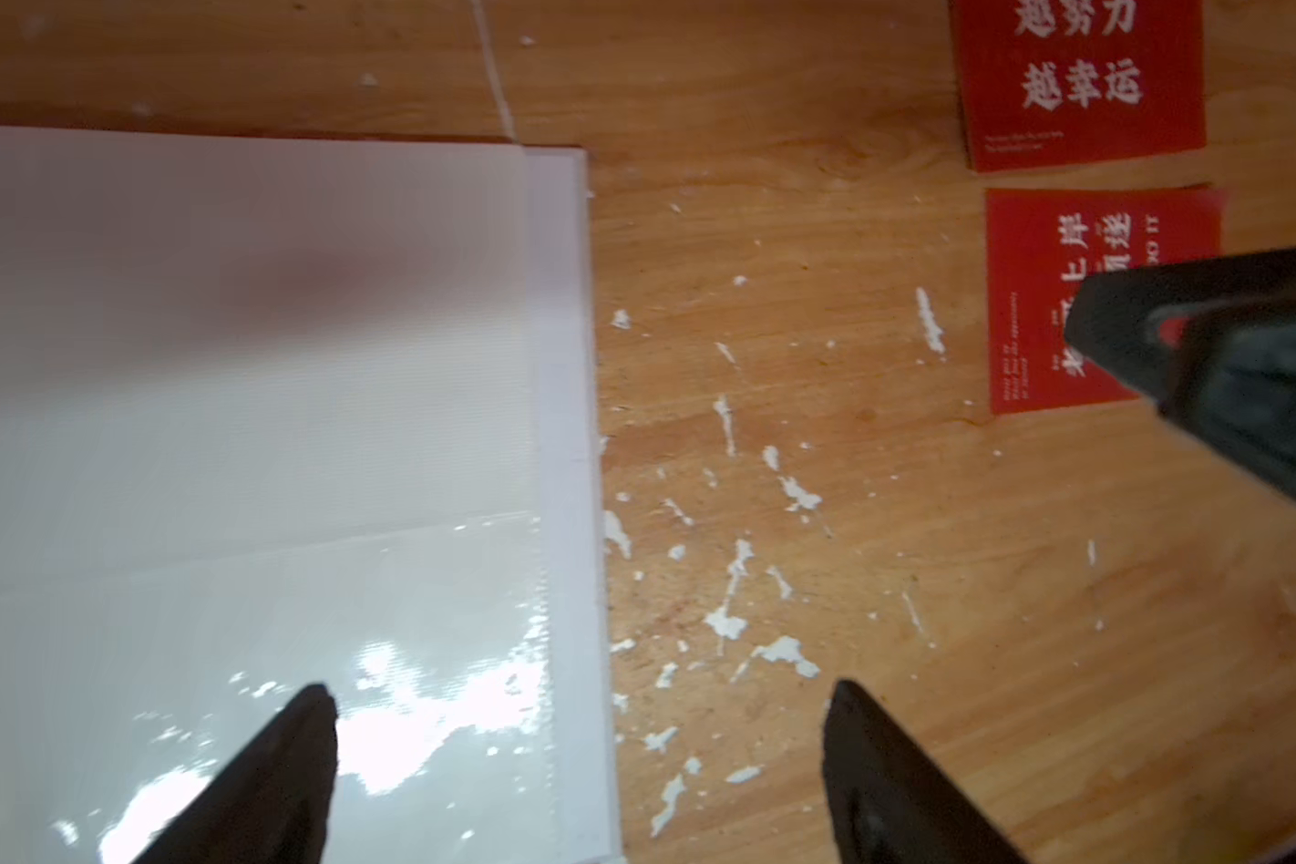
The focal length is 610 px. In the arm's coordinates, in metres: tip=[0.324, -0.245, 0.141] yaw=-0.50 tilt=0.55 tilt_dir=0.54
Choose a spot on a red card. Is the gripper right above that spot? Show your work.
Red card: at (1076, 18)
Going straight down, the gripper lands at: (469, 532)
Offset right in the image: about 0.278 m
Offset up in the image: about 0.204 m
Image right, in the arm's axes = (cos(yaw), sin(yaw)) = (cos(-0.50), sin(-0.50)) = (0.878, -0.479)
Image up, in the arm's axes = (-sin(yaw), cos(yaw)) = (0.479, 0.878)
Move = offset right * image right + offset up * image up = 0.278 * (0.878, -0.479) + 0.204 * (0.479, 0.878) = (0.342, 0.046) m
Goal = tip + move = (0.324, -0.245) + (0.342, 0.046) = (0.666, -0.199) m
Distance to move = sqrt(0.342^2 + 0.046^2) = 0.345 m
Lined up (within 0.02 m)? 0.345 >= 0.02, so no
